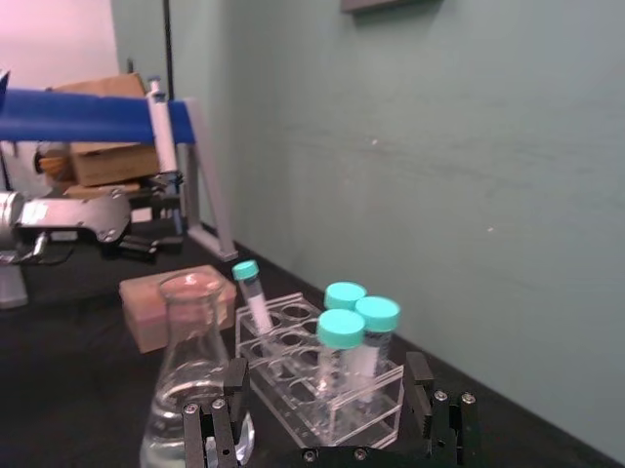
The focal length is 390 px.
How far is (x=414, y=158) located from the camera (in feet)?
2.76

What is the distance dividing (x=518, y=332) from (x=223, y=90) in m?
1.24

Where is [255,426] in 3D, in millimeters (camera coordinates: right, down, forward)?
(-49, 169, 336)

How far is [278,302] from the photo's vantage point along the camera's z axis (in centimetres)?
40.3

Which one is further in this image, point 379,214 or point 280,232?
point 280,232

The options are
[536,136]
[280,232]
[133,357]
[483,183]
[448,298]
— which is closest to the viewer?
[133,357]

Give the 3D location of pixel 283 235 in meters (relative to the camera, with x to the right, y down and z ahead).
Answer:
(-0.091, 0.001, 1.293)

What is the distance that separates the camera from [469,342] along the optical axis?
0.82 metres

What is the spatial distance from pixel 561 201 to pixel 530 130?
0.13 meters

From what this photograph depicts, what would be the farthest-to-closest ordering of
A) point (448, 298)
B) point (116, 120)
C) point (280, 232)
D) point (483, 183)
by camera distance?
point (280, 232), point (448, 298), point (483, 183), point (116, 120)

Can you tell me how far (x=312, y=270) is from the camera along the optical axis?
1207 millimetres

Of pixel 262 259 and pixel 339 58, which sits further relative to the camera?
pixel 339 58

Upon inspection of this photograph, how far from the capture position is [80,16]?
2.22m

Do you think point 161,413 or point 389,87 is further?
point 389,87

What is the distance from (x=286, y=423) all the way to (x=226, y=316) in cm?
16.9

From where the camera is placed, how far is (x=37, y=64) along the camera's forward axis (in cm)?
217.5

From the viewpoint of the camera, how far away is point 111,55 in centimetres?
236.7

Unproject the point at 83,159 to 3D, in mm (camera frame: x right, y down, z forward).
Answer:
(-1020, -340, 1711)

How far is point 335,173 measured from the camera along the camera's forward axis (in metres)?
1.04

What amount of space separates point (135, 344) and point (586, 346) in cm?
70.2

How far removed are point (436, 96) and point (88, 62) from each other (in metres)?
2.35

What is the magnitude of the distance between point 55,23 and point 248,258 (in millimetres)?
2347

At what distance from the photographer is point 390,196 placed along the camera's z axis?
2.993 feet
